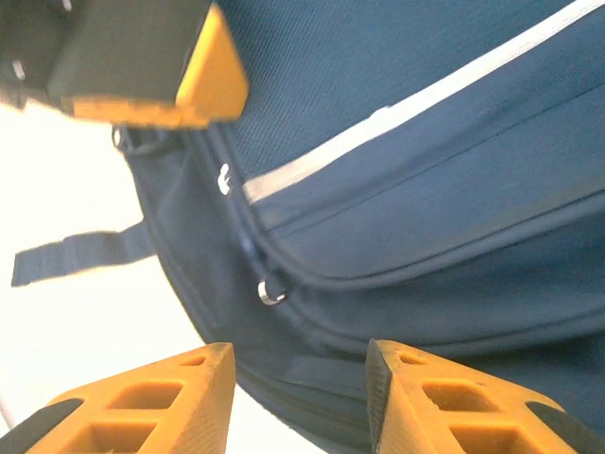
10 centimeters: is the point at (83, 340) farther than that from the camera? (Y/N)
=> Y.
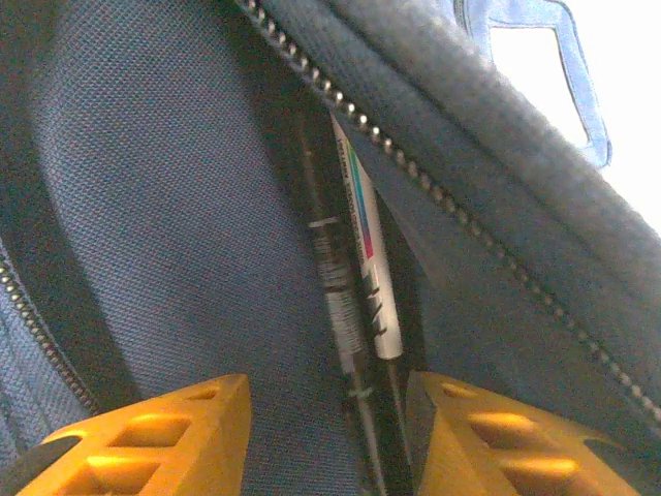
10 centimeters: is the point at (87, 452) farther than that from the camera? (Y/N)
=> N.
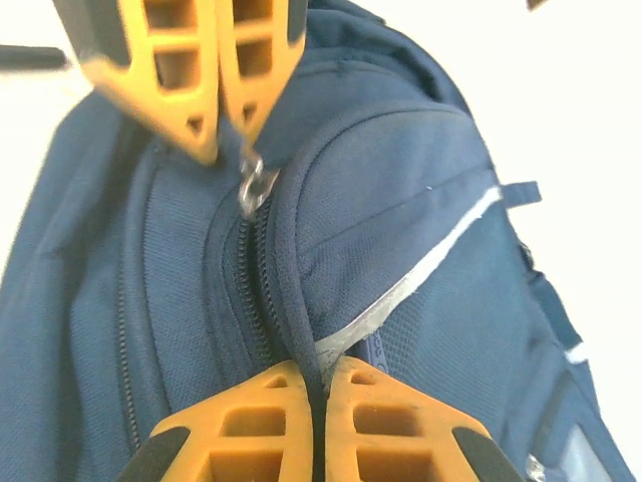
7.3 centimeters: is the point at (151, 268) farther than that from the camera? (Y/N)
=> Y.
